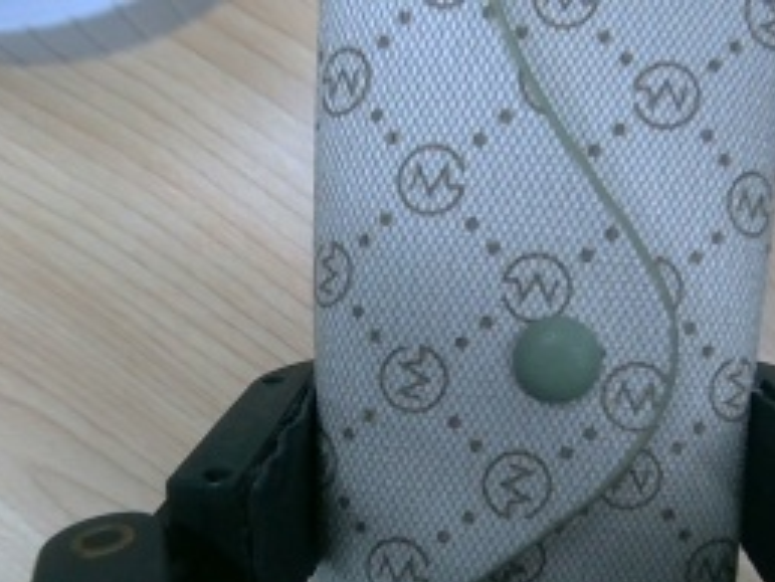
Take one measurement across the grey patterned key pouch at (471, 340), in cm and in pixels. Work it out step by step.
Real span ≈ 5.5 cm
Edges: (318, 340), (755, 340)
Span in the image = 755 - 318 = 437 px
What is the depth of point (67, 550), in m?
0.063
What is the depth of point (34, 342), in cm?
15.9
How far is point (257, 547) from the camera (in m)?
0.068
